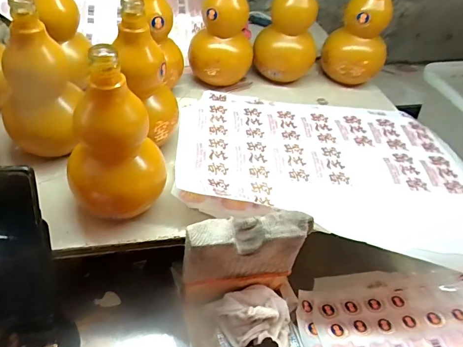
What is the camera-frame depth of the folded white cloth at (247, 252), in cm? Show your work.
Edge pixels: (184, 246), (310, 232)
Real span across the line of sight ≈ 14.1 cm
Span in pixels = √((310 − 184)² + (246 − 232)²) = 127 px
Focal length ≈ 380 px
Depth = focal length × real span ÷ span in pixels = 380 × 14.1 ÷ 127 = 42.2 cm
